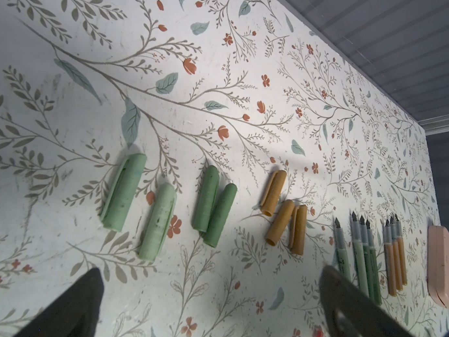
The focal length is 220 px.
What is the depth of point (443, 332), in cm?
49.1
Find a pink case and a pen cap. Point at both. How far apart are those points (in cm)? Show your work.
Pink case: pixel (440, 252), depth ~ 50.3 cm
Pen cap: pixel (119, 199), depth ~ 16.1 cm
Gap in the image plane ~ 62.6 cm
Depth gap = 50.3 - 16.1 = 34.2 cm
Total distance = sqrt(gap in the image plane**2 + depth gap**2) = sqrt(62.6**2 + 34.2**2) = 71.3 cm
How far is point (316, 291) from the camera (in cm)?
28.0
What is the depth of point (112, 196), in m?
0.164
